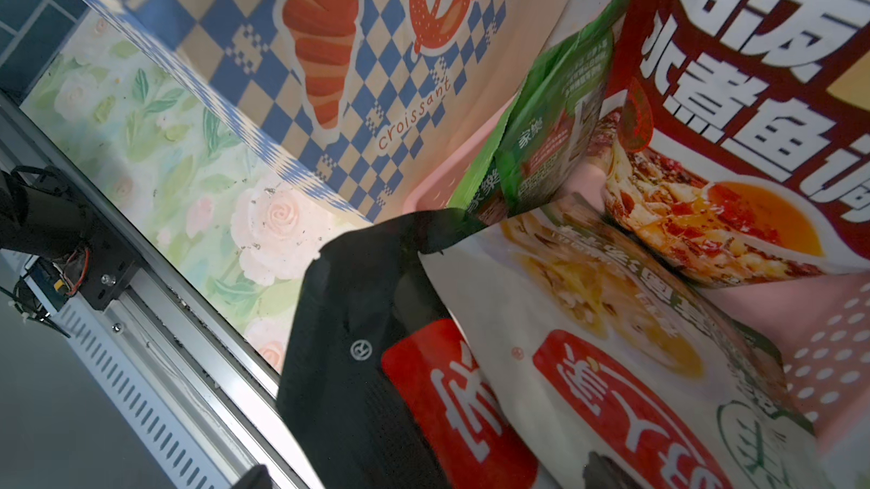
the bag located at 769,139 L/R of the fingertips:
Right.
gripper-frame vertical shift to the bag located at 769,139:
0.06 meters up.
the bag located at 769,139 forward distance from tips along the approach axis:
0.11 meters.
